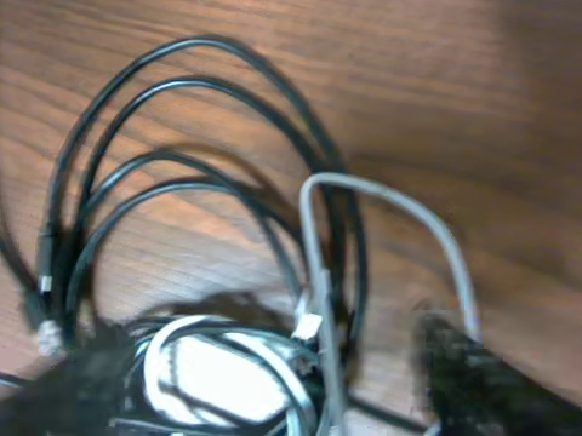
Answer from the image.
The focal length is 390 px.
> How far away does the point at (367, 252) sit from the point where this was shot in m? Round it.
0.17 m.
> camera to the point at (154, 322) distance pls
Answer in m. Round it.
0.17 m.
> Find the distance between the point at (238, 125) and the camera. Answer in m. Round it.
0.18 m.
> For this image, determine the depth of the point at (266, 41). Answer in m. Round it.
0.18 m.
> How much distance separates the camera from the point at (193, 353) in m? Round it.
0.18 m.
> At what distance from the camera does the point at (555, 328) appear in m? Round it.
0.16 m.
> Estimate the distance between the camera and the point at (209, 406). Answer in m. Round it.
0.18 m.
